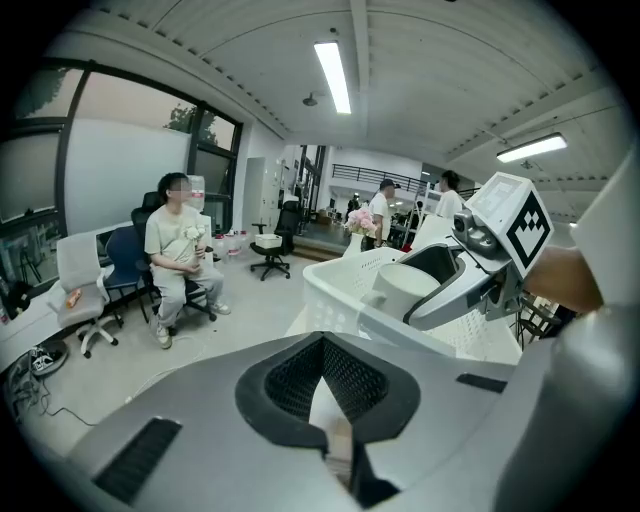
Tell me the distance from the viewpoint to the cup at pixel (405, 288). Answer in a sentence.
The camera sees the cup at pixel (405, 288) at a depth of 0.5 feet.
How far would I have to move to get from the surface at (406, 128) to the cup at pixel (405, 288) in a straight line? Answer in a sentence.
The actual distance between the surface at (406, 128) and the cup at pixel (405, 288) is close to 11.3 feet.
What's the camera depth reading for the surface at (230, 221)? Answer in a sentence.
Along the camera's viewing axis, the surface at (230, 221) is 8.9 feet out.
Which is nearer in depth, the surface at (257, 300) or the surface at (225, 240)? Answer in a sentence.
Out of the surface at (257, 300) and the surface at (225, 240), closest to the camera is the surface at (257, 300).
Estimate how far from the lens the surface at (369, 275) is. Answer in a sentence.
The surface at (369, 275) lies at roughly 1.2 feet from the camera.
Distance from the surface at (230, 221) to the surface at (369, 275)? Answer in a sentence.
The surface at (369, 275) and the surface at (230, 221) are 10.2 feet apart.
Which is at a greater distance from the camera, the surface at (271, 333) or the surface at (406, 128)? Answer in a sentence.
For the surface at (271, 333) versus the surface at (406, 128), the deeper object is the surface at (406, 128).
